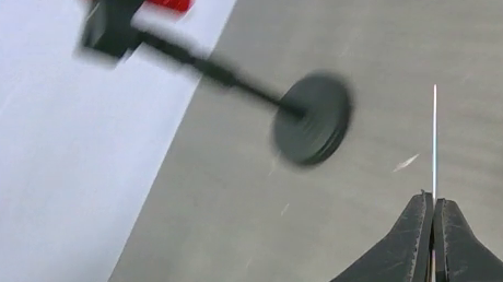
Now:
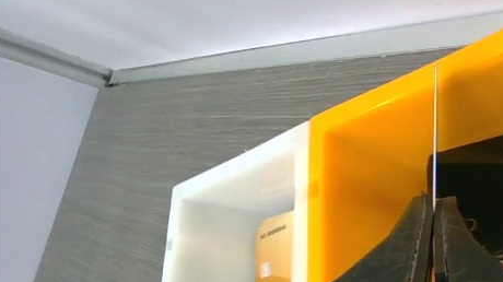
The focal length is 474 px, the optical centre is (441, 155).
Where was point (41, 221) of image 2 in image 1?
[211, 16]
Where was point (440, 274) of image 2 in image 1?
on the gripper
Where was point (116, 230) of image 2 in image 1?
[326, 5]
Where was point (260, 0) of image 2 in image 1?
out of view
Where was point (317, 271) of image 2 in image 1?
out of view
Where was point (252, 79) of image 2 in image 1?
out of view
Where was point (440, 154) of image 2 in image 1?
out of view
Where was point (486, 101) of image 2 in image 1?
out of view
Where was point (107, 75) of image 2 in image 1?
out of view
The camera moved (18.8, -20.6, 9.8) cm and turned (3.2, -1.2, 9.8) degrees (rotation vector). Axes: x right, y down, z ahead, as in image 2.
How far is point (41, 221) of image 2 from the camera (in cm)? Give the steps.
Match in image 1: (211, 16)
Lens distortion: too large to triangulate
Depth by eye ≈ 65.5 cm
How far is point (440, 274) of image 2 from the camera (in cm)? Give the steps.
Match in image 1: it moves with the camera, so can't triangulate
Depth by eye ≈ 8.7 cm
